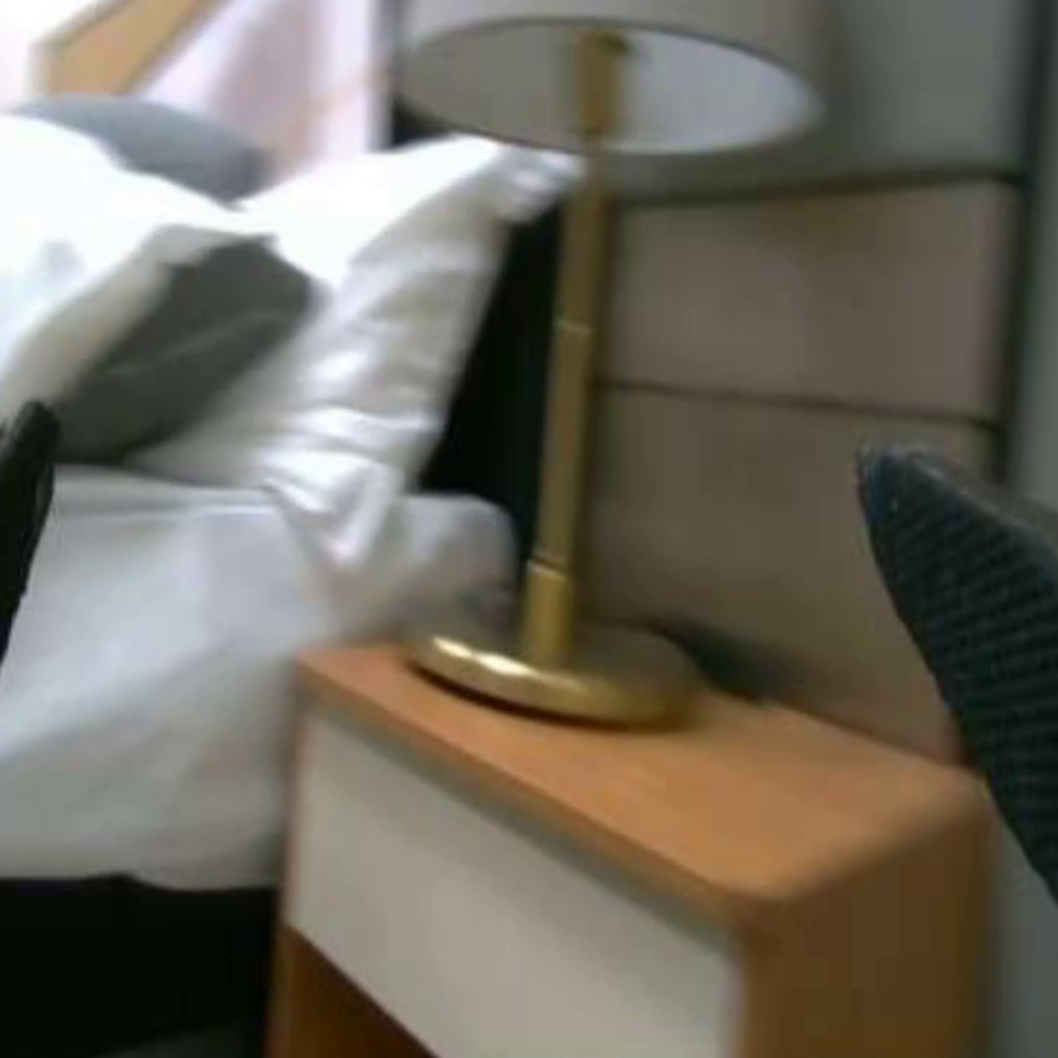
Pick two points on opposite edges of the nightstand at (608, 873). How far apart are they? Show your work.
Real size ~ 50.8 cm
Edge pixels: (287, 852), (989, 900)
Size in pixels = sqrt((989 - 287)**2 + (900 - 852)**2) = 704 px
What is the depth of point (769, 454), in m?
0.792
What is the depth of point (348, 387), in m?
0.851
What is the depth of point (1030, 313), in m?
0.643
